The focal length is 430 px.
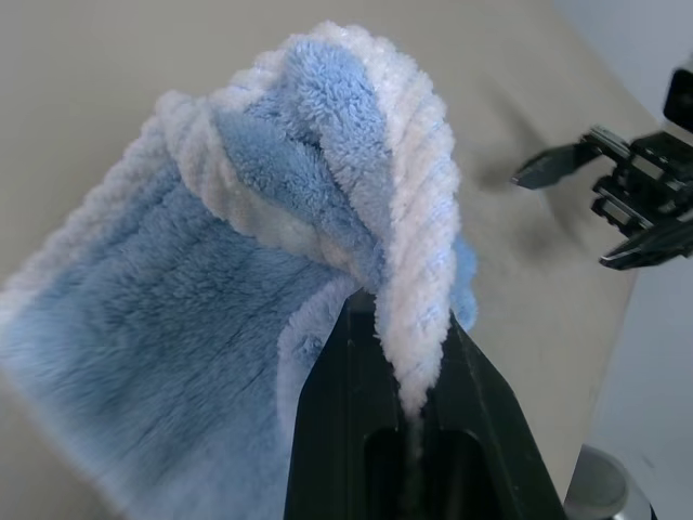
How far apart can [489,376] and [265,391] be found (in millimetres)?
60

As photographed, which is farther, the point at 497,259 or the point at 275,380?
the point at 497,259

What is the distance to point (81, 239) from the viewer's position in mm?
95

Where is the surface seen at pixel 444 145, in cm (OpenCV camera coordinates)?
(1.7, -2.0, 7.4)

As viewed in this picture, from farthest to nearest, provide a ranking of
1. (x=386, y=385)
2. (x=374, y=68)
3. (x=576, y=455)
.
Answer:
(x=576, y=455) → (x=374, y=68) → (x=386, y=385)

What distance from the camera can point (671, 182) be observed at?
26.2 centimetres

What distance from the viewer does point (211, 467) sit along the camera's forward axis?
0.101m

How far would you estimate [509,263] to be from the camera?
28.7 cm

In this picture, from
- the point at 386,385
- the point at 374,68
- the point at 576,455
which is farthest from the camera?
the point at 576,455

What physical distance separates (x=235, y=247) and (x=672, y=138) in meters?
0.299

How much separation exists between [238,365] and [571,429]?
22.4cm

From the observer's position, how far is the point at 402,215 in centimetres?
7.0

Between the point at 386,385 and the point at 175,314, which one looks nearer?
the point at 386,385

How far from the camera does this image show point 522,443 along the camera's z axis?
58mm

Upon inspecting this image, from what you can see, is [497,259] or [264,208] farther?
[497,259]

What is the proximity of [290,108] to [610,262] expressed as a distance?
0.730 ft

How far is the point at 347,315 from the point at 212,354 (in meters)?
0.051

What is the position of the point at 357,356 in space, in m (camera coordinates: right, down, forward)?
(0.002, 0.014, 0.064)

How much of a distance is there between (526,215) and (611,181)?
0.059 meters

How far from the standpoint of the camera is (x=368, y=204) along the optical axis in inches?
3.04

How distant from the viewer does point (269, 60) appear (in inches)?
3.52

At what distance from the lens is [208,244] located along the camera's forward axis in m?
0.102

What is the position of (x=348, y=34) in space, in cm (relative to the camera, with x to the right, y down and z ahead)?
(0.0, -4.6, 8.6)
